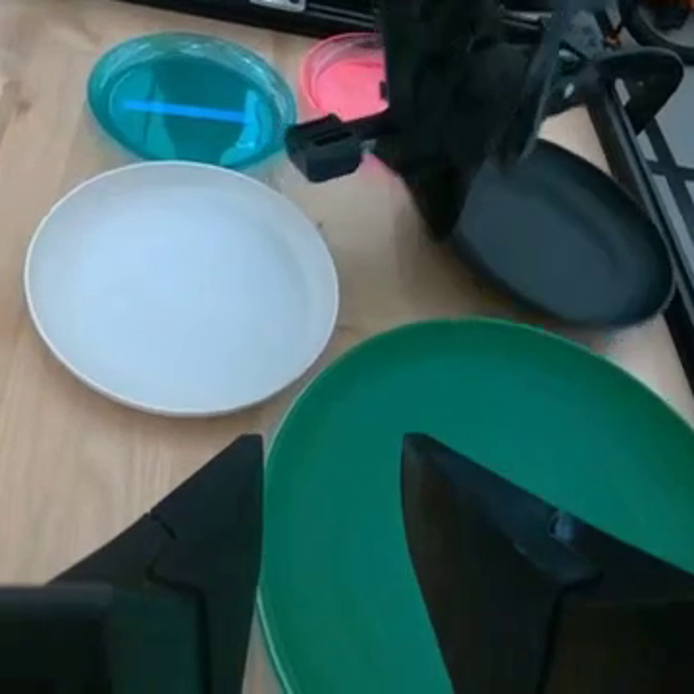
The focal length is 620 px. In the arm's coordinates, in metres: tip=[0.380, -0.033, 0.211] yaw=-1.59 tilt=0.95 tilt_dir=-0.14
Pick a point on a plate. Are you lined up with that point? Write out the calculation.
Plate: at (571, 236)
Where the gripper would land, going straight down: (213, 641)
Offset right in the picture ≈ 0.257 m
Offset up in the picture ≈ 0.289 m
Picture right, in the arm's axes = (cos(yaw), sin(yaw)) = (cos(-1.59), sin(-1.59)) = (-0.019, -1.000)
Picture up, in the arm's axes = (-sin(yaw), cos(yaw)) = (1.000, -0.019)
Move = offset right × picture right + offset up × picture up = 0.257 × (-0.019, -1.000) + 0.289 × (1.000, -0.019) = (0.284, -0.262) m
Target = tip + move = (0.380, -0.033) + (0.284, -0.262) = (0.664, -0.295) m
Distance to move = √(0.284² + (-0.262)²) = 0.386 m
Lined up (within 0.02 m)? 0.386 ≥ 0.02, so no
